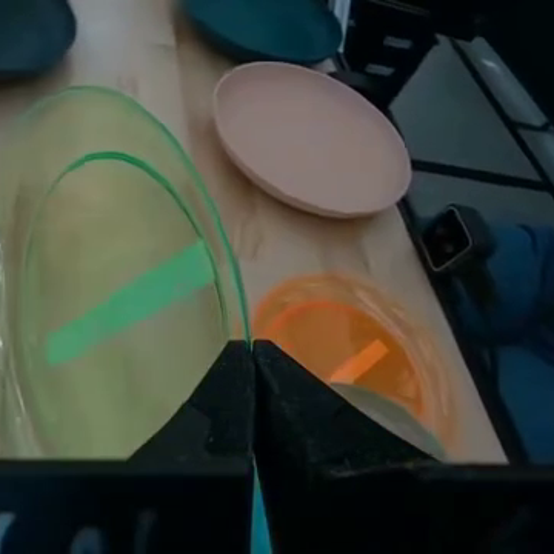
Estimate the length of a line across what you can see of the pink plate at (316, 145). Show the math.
Actual size ~ 19.8 cm
Edge pixels: (215, 89), (404, 193)
Apparent size = sqrt((404 - 215)**2 + (193 - 89)**2) = 216 px
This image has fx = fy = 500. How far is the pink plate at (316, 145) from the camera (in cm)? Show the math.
Distance from the camera = focal length * actual size / apparent size = 500 * 19.8 / 216 = 45.8 cm
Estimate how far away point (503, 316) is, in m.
0.505
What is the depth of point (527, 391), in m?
0.444
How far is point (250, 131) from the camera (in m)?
0.465
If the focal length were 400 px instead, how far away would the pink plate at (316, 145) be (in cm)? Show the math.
Distance from the camera = focal length * actual size / apparent size = 400 * 19.8 / 216 = 36.7 cm
